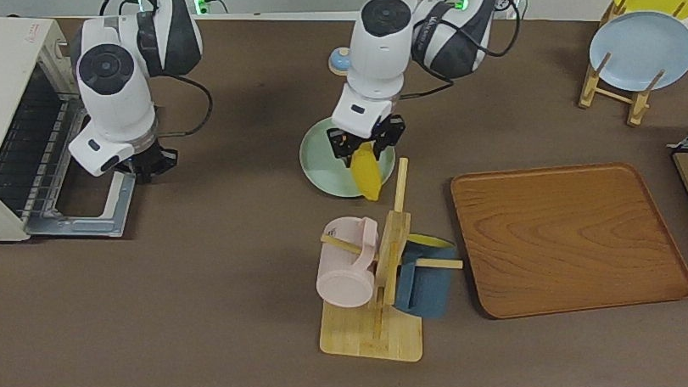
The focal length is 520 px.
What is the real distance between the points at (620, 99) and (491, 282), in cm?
52.4
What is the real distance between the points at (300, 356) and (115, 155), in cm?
41.8
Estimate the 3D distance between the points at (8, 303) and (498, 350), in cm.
79.2
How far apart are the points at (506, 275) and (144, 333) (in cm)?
60.0
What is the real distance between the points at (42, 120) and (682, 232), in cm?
122.8
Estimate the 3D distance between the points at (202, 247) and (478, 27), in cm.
58.6
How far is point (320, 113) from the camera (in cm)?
108.5
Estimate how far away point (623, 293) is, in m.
0.873
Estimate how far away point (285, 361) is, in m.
0.806
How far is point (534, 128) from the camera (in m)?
1.070
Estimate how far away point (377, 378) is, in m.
0.791
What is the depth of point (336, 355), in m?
0.810
